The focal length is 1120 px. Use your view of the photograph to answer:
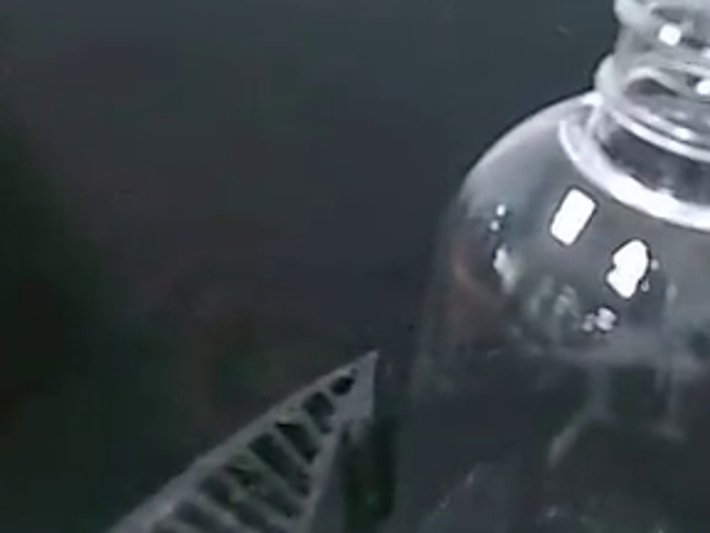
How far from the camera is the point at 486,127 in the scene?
287 millimetres

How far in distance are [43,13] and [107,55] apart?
0.03 m

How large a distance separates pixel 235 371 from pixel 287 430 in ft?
0.31

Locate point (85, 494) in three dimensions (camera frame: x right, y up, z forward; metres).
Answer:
(-0.041, -0.035, 0.183)

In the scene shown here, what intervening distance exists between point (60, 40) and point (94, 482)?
0.503 feet

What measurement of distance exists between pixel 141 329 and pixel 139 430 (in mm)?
25

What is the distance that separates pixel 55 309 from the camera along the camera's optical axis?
0.22m

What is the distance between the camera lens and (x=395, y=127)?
0.28 metres

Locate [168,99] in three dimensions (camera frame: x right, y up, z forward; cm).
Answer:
(-4.5, 4.1, 28.0)

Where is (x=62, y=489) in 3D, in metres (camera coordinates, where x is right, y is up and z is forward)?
(-0.045, -0.034, 0.183)

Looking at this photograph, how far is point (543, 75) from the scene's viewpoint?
0.32 m

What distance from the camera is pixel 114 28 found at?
0.31 metres

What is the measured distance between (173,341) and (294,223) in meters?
0.04

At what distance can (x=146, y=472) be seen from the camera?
18.7 cm

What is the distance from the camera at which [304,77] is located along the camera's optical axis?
298 millimetres

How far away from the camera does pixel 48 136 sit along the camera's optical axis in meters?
0.26

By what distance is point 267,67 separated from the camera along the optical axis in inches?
11.82
